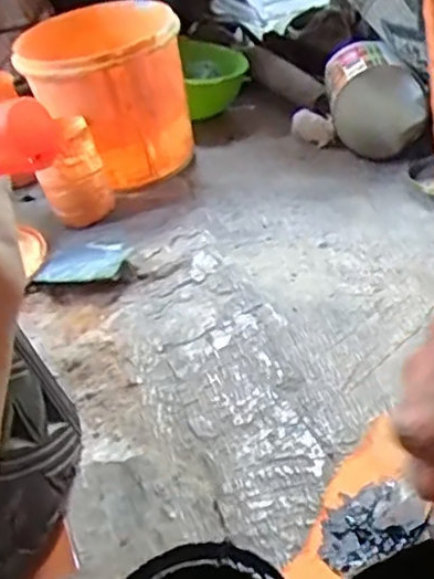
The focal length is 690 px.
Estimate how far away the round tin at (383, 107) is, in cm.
111.9
